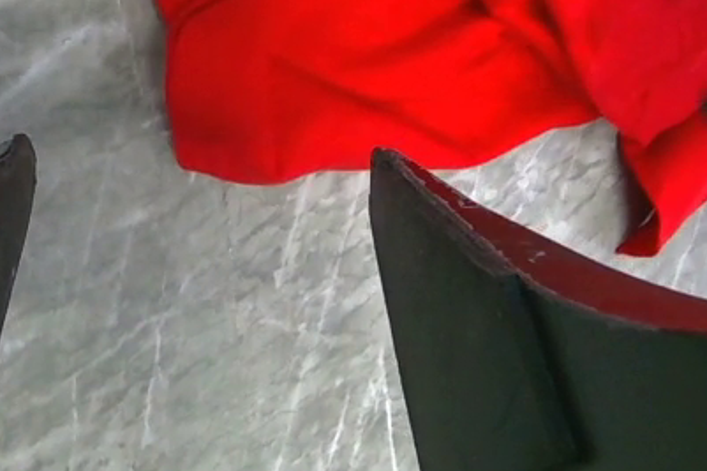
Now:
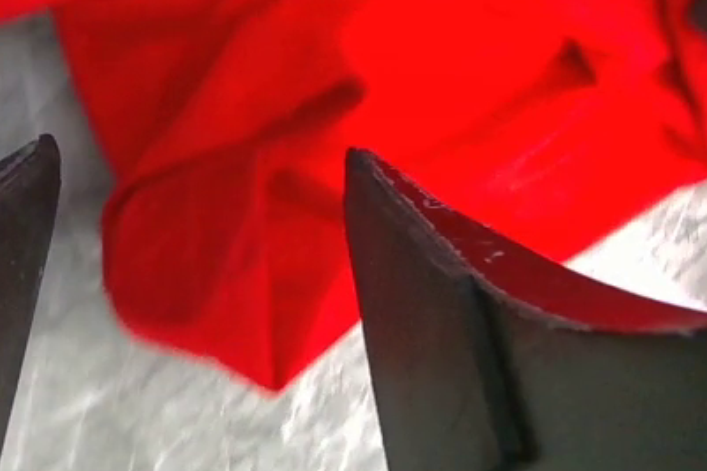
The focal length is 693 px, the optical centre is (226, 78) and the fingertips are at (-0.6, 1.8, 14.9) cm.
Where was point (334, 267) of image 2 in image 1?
[316, 108]
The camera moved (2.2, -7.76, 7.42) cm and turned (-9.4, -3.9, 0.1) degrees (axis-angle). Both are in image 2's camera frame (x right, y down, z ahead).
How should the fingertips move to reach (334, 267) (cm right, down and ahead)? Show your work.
Same point in image 1: (316, 108)
Lens distortion: small
With the camera's turn undone = (316, 108) rotated by (9.4, 3.9, -0.1) degrees = (365, -7)
Parallax in y = -7 − 267 = -274 px
Pixels from centre = -7 − 78 = -85 px
Depth = (focal length × move down − pixels from centre × move ahead) / parallax = (693 × (-7.76) − (-85) × 7.42) / (-274) = (-5377.68 − (-630.7)) / (-274) = -4746.98 / (-274) = 17.3 cm
Right of the camera = (x − centre x) × depth / focal length = (334 − 226) × 17.3 / 693 = 2.7 cm
Down from the camera = (y − centre y) × depth / focal length = (267 − 78) × 17.3 / 693 = 4.7 cm
Offset = (right, down, depth) − fingertips = (2.7, 4.7, 17.3) − (-0.6, 1.8, 14.9) = (3.3, 2.9, 2.4) cm
Between the fingers? no
